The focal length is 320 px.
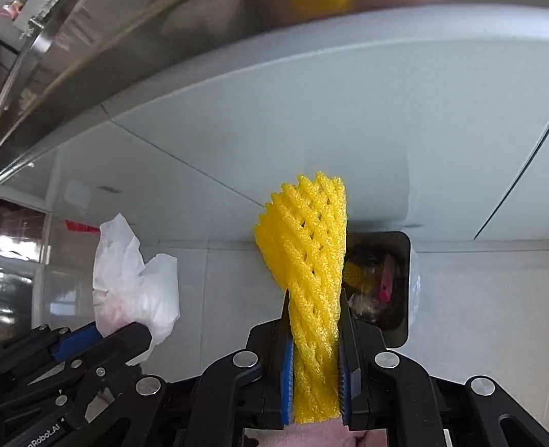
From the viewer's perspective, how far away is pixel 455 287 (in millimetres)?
691

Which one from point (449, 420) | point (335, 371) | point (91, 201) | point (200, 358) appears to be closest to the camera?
point (449, 420)

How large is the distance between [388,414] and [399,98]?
0.626ft

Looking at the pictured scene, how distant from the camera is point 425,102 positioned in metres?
0.186

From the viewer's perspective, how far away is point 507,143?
209 mm

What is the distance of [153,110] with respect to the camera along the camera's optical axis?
233mm

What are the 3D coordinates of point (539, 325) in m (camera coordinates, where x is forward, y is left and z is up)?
(0.561, -0.670, -0.267)

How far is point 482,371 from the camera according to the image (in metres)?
0.612

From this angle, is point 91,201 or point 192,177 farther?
point 91,201

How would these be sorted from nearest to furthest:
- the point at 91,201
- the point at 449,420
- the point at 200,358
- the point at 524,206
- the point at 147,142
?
the point at 449,420 → the point at 147,142 → the point at 524,206 → the point at 91,201 → the point at 200,358

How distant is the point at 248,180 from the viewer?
392 mm

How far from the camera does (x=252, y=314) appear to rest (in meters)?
0.944

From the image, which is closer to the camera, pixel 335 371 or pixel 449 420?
pixel 449 420

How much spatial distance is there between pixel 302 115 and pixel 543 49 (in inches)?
6.92

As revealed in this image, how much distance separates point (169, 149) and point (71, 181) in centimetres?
28.7

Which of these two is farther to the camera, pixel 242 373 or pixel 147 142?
pixel 147 142

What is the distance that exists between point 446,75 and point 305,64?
85 millimetres

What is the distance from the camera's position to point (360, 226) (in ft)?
1.958

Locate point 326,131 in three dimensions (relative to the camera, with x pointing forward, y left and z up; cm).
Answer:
(24.9, -4.2, 7.6)

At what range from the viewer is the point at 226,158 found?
32.6 cm

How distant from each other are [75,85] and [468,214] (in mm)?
528

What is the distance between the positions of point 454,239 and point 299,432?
559mm

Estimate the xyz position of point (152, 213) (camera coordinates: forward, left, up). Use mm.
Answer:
(686, 282, 23)
